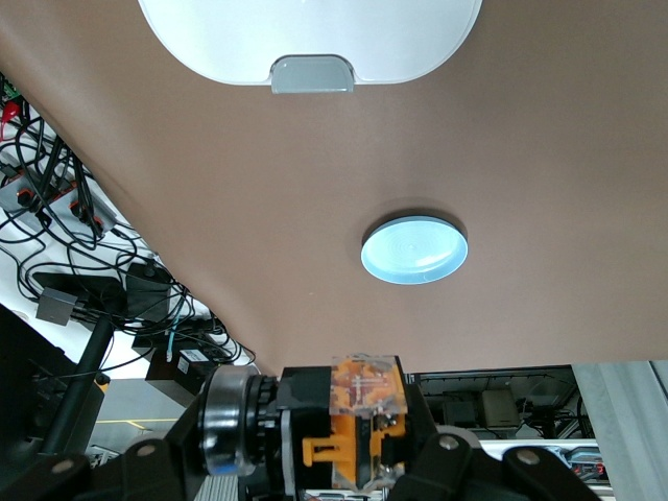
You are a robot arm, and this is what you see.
Looking at this photo, would you say the point at 142,33 is nearer to the camera than the point at 219,25? (Y/N)

N

Looking at this photo, would you say the point at 74,106 is nearer to the camera than the point at 47,394? (Y/N)

Y

Looking at this photo, would you say the point at 73,95 is nearer to the camera than the point at 350,424? (Y/N)

N

